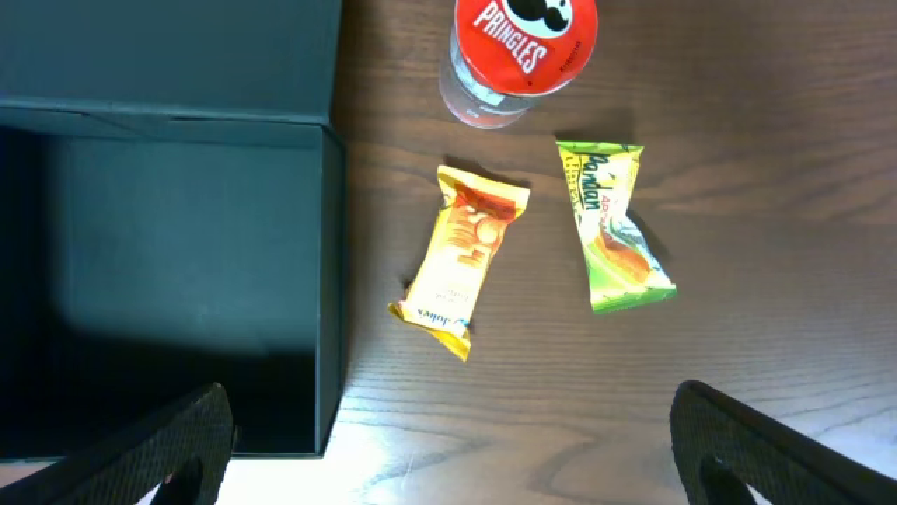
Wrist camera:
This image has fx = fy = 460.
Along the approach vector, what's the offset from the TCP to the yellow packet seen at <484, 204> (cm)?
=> About 21.7 cm
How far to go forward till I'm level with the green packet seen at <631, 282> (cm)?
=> About 20.0 cm
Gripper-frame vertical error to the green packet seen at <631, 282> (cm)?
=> 7.7 cm down
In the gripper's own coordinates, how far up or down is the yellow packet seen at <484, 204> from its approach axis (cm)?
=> 2.7 cm down
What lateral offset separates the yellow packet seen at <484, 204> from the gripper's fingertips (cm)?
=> 2.5 cm right
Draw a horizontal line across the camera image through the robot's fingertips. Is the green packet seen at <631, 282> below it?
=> No
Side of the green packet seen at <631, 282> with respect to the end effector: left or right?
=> Right
